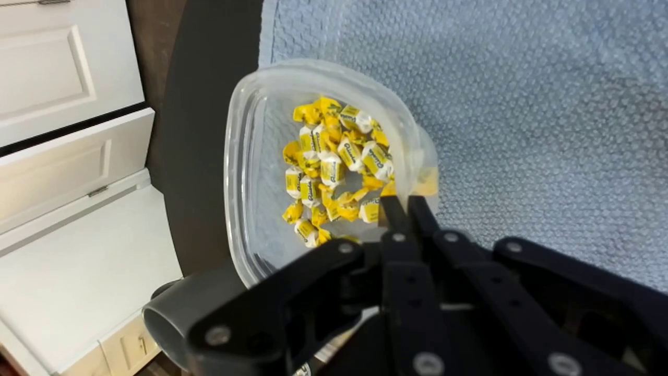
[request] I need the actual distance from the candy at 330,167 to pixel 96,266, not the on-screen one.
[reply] 193.4 cm
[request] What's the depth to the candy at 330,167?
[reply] 22.2 cm
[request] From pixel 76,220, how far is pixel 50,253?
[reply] 19.3 cm
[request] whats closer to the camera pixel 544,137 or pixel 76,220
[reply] pixel 544,137
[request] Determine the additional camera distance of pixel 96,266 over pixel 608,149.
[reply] 158.3 cm
